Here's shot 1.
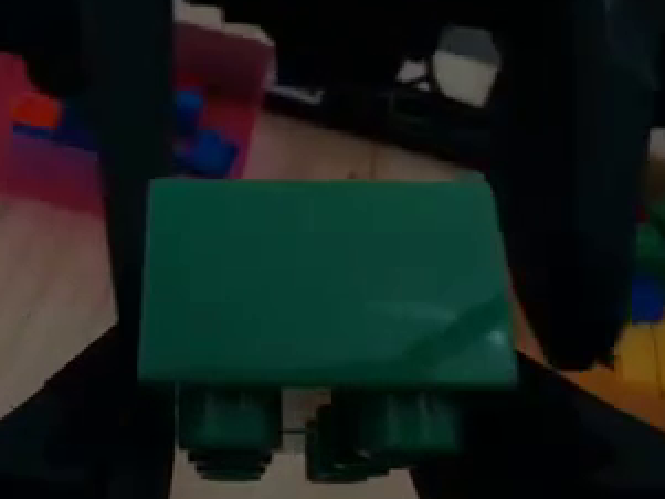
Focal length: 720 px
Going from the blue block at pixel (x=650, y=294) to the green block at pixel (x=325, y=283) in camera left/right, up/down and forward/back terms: 28.1 centimeters to the left, 5.1 centimeters up and 42.7 centimeters back.
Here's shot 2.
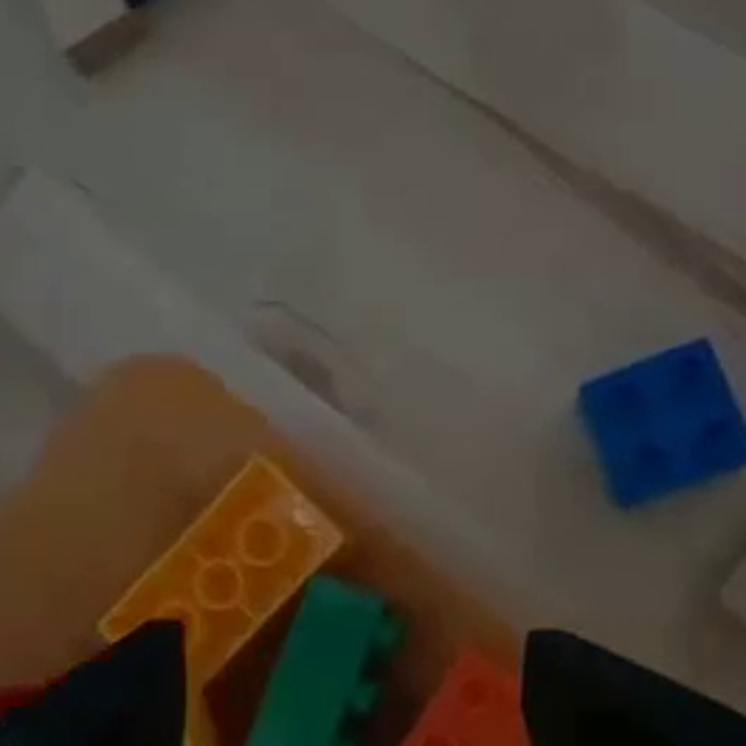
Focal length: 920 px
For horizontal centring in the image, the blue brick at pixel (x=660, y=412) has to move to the left.
